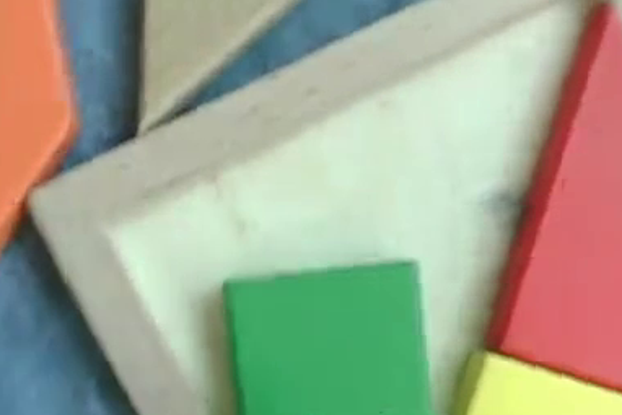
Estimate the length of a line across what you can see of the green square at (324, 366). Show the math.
Actual span: about 3.5 cm
Endpoints: (232, 373), (425, 359)
Span in pixels = sqrt((425 - 232)^2 + (373 - 359)^2) = 194 px
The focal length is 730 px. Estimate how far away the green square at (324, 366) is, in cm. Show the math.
Distance = focal length * actual span / span in pixels = 730 * 3.5 / 194 = 13.2 cm
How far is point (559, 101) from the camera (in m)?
0.147
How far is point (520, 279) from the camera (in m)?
0.139
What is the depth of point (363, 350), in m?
0.132
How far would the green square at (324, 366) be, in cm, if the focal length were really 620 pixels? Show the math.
Distance = focal length * actual span / span in pixels = 620 * 3.5 / 194 = 11.2 cm
